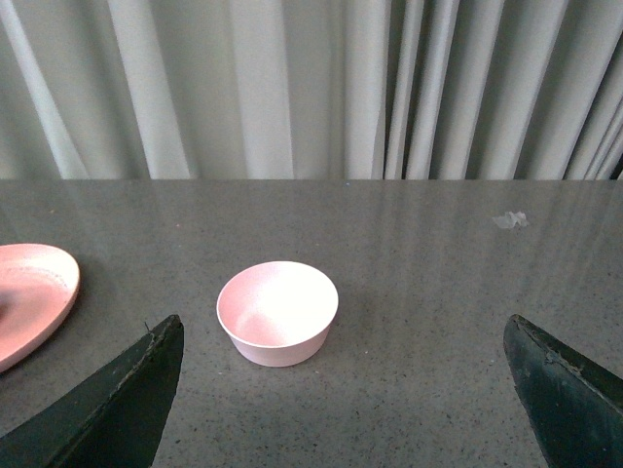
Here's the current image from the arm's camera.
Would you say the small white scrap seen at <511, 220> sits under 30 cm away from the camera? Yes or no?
No
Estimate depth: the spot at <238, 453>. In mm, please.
Roughly 302 mm from the viewpoint.
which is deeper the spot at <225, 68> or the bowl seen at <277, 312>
The spot at <225, 68> sits farther back.
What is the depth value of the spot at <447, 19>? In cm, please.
Around 53.7 cm.
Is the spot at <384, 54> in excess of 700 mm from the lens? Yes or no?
No
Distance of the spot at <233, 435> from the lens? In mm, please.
Approximately 314 mm.
